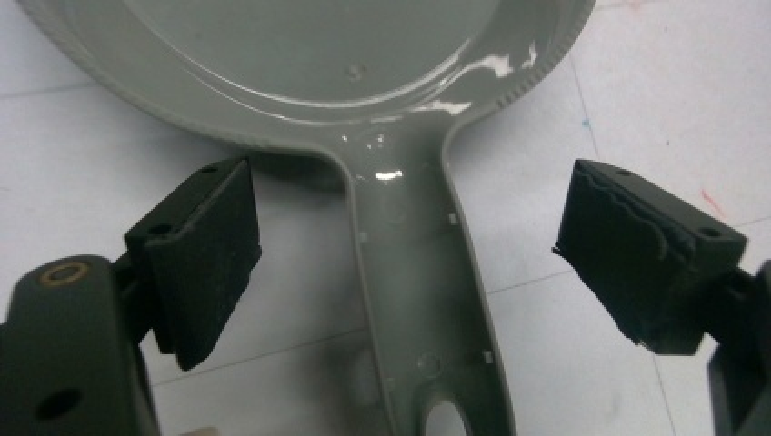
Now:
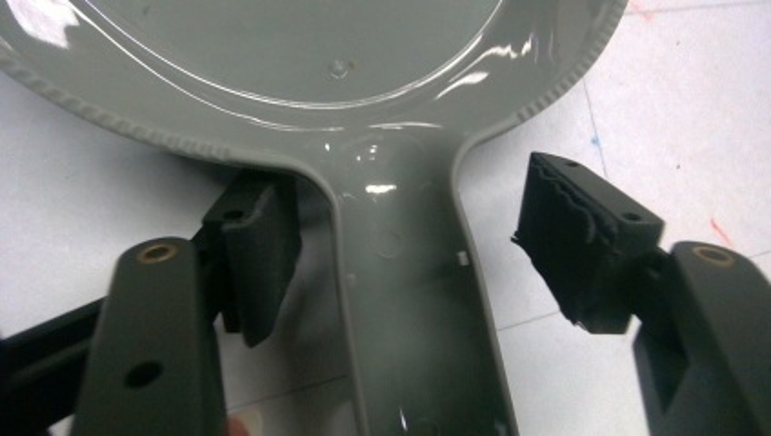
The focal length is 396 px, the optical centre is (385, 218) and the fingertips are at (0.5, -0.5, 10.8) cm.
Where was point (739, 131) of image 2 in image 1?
[729, 108]
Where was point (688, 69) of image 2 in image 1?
[677, 54]
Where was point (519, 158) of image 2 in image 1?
[515, 143]
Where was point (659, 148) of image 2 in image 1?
[648, 127]
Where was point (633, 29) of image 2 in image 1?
[621, 19]
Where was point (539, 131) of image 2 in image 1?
[532, 117]
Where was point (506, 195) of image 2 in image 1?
[504, 173]
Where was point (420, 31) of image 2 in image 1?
[422, 34]
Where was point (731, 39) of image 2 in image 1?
[722, 22]
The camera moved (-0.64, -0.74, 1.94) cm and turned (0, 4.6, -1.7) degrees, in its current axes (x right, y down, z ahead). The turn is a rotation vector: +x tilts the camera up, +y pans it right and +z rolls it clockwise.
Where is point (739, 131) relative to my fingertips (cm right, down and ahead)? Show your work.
Same point in image 1: (729, 108)
Lens distortion: small
Without the rotation = (729, 108) rotated by (0, -4.6, 1.7) degrees = (680, 124)
Parallax in x = 680 - 739 = -59 px
Pixels from centre = 680 - 385 = 295 px
Depth = (focal length · move right - pixels from centre · move ahead) / parallax = (396 · (-0.64) - 295 · 1.94) / (-59) = (-253.44 - 572.3) / (-59) = -825.74 / (-59) = 14.0 cm
Right of the camera = (x - centre x) · depth / focal length = (739 - 385) · 14.0 / 396 = 12.5 cm
Down from the camera = (y - centre y) · depth / focal length = (131 - 218) · 14.0 / 396 = -3.1 cm
Offset = (right, down, depth) - fingertips = (12.5, -3.1, 14.0) - (0.5, -0.5, 10.8) = (12.0, -2.6, 3.2) cm
Between the fingers? no
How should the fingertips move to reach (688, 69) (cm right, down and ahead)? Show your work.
Same point in image 1: (677, 54)
Lens distortion: small
Without the rotation = (677, 54) rotated by (0, -4.6, 1.7) degrees = (635, 71)
Parallax in x = 635 - 688 = -53 px
Pixels from centre = 635 - 385 = 250 px
Depth = (focal length · move right - pixels from centre · move ahead) / parallax = (396 · (-0.64) - 250 · 1.94) / (-53) = (-253.44 - 485) / (-53) = -738.44 / (-53) = 13.9 cm
Right of the camera = (x - centre x) · depth / focal length = (688 - 385) · 13.9 / 396 = 10.6 cm
Down from the camera = (y - centre y) · depth / focal length = (69 - 218) · 13.9 / 396 = -5.2 cm
Offset = (right, down, depth) - fingertips = (10.6, -5.2, 13.9) - (0.5, -0.5, 10.8) = (10.1, -4.7, 3.1) cm
Between the fingers? no
